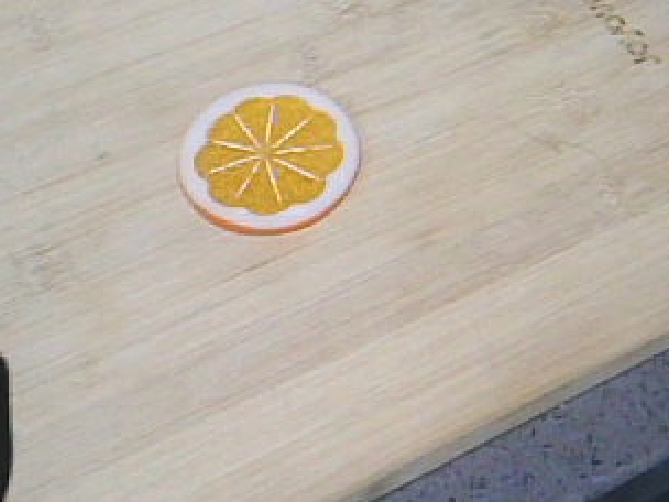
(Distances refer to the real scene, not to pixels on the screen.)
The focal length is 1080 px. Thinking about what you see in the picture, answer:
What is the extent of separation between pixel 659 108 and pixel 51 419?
0.208 m

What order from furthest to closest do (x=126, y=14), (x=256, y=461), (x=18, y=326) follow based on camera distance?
(x=126, y=14) → (x=18, y=326) → (x=256, y=461)

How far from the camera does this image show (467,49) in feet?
1.199

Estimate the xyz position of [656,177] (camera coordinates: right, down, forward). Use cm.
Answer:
(10.1, -2.3, 33.3)

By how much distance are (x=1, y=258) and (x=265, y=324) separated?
0.082 meters

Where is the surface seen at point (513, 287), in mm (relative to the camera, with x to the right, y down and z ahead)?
(52, 11, 316)

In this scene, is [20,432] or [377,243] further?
[377,243]

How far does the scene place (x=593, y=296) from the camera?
12.31 inches

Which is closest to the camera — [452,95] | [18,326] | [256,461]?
[256,461]

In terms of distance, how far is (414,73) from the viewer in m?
0.360

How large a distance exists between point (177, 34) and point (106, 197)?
2.78 inches

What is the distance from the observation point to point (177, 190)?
338 mm

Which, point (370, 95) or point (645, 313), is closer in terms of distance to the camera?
point (645, 313)

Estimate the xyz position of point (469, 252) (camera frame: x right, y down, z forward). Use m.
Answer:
(0.041, 0.000, 0.323)

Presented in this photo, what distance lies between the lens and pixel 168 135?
350 millimetres

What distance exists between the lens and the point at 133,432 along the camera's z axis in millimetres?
298

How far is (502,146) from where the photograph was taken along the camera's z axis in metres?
0.342

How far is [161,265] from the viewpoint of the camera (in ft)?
1.064

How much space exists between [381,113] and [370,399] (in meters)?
0.100

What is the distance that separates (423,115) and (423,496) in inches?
4.82

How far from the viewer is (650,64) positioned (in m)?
0.357

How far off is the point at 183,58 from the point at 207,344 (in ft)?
0.360
